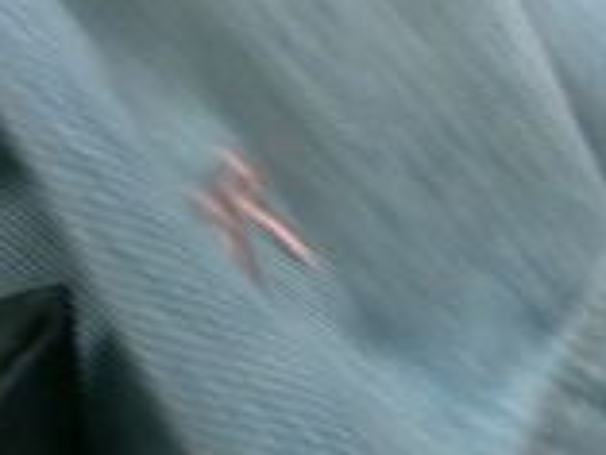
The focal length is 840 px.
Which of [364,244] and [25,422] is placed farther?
[364,244]

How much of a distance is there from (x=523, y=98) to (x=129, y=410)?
0.057 m

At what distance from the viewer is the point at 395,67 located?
0.092m

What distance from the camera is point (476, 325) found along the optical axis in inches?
3.69

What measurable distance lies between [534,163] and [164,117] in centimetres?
4.4

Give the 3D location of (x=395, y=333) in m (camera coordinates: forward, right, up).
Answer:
(0.099, 0.011, -0.013)

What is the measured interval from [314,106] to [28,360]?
0.130 feet

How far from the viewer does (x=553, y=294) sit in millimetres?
95

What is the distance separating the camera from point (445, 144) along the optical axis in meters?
0.094

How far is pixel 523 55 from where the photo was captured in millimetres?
96

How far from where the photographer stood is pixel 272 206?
0.105 metres

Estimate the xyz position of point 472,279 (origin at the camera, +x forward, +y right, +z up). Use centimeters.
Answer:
(9.4, 1.9, -0.6)

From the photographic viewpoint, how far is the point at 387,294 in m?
0.106

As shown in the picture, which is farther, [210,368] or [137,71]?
[137,71]

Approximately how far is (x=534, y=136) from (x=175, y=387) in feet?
0.165

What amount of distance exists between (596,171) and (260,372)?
46 mm

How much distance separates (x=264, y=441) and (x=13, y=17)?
46 mm

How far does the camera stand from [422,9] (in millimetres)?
93

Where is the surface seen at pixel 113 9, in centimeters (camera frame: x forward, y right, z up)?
(10.6, -2.3, 2.7)

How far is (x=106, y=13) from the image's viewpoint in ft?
0.349

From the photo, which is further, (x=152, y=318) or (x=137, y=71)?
(x=137, y=71)
